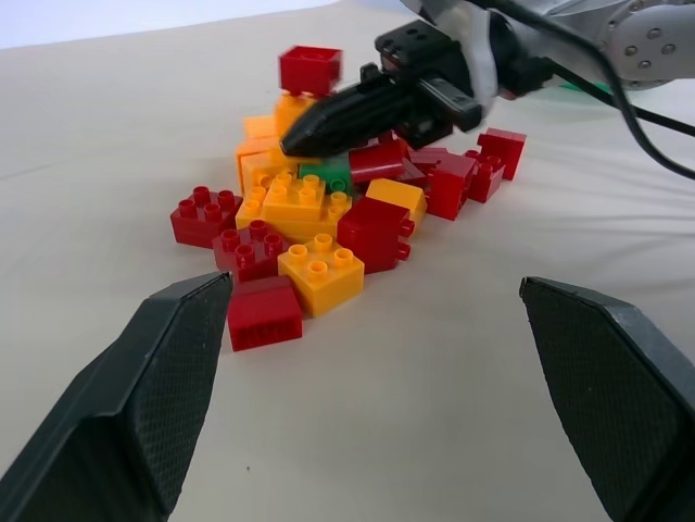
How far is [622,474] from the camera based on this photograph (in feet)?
0.219

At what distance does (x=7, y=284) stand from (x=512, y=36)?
285 millimetres

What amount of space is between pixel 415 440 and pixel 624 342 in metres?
0.103

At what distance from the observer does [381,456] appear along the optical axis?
0.150 metres

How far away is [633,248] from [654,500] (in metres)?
0.242

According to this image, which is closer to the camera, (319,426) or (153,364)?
(153,364)

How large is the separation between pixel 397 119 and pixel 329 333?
0.411 feet

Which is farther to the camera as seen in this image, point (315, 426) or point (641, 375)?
point (315, 426)

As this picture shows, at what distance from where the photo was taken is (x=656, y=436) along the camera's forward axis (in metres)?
0.061

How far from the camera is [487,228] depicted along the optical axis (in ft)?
0.882

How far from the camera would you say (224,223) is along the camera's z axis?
0.764ft

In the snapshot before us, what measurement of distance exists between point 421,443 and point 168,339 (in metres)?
0.116

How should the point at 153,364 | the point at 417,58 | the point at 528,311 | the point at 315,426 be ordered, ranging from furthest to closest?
the point at 417,58 → the point at 315,426 → the point at 528,311 → the point at 153,364

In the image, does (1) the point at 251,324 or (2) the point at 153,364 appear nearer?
(2) the point at 153,364

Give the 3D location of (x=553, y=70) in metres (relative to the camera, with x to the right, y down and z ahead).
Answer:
(0.110, -0.103, 0.226)

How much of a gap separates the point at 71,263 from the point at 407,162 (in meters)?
0.200

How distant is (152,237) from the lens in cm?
24.4

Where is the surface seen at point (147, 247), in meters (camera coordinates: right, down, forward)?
(-0.112, -0.009, 0.237)

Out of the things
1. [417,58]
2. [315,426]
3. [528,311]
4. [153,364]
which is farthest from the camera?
[417,58]

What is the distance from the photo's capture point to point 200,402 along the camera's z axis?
0.269 ft

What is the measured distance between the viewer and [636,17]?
0.722 ft

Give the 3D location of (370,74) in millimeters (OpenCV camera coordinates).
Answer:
(13, -105, 237)

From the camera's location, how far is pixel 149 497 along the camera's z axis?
6.5 cm
